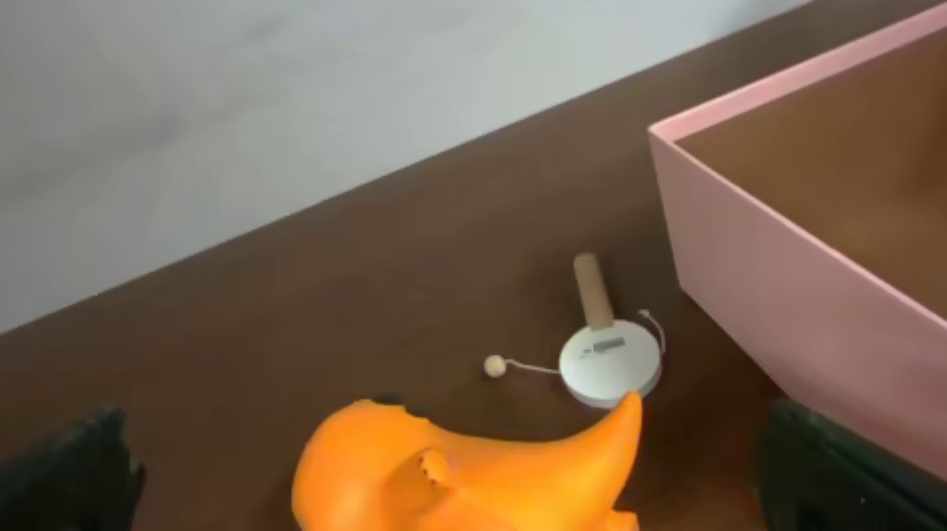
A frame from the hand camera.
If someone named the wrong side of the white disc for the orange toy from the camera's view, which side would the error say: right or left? Right
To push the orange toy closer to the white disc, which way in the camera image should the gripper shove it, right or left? Right
